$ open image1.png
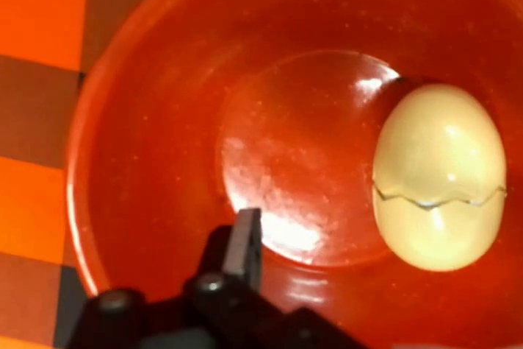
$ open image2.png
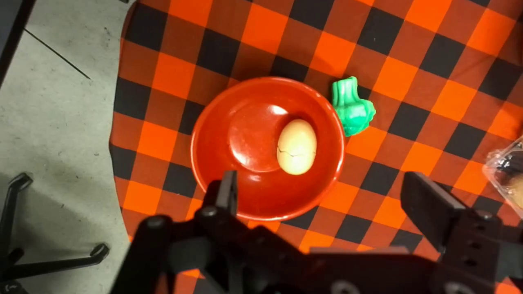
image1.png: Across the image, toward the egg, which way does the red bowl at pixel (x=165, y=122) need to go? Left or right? Right
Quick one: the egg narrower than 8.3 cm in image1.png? Yes
